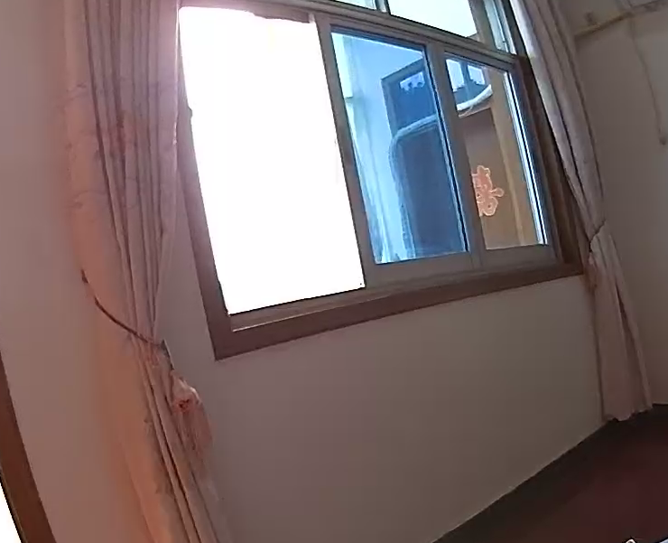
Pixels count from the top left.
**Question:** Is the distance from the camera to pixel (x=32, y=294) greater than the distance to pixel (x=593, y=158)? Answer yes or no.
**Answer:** no

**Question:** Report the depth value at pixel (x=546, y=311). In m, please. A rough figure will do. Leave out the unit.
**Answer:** 2.2

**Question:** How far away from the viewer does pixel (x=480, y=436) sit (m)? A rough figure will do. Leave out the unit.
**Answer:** 1.8

